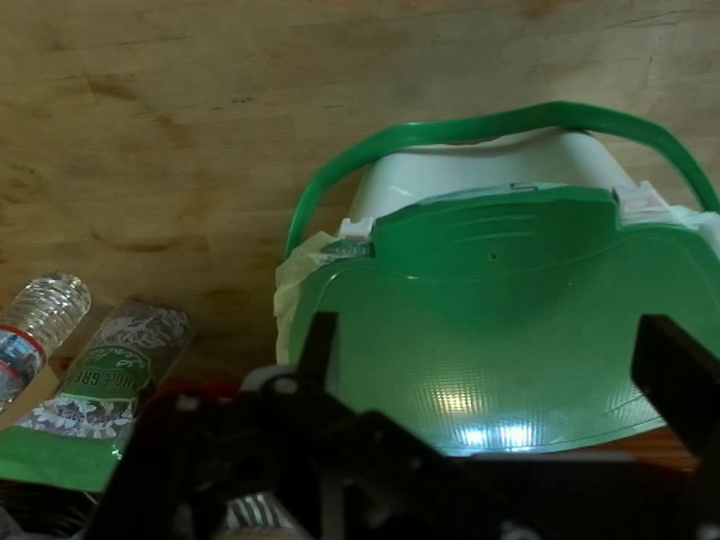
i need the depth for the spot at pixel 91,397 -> 51.3 centimeters
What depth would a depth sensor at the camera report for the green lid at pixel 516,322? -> 28.9 centimeters
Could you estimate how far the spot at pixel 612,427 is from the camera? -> 32.1 centimeters
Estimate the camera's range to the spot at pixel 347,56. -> 44.8 centimeters
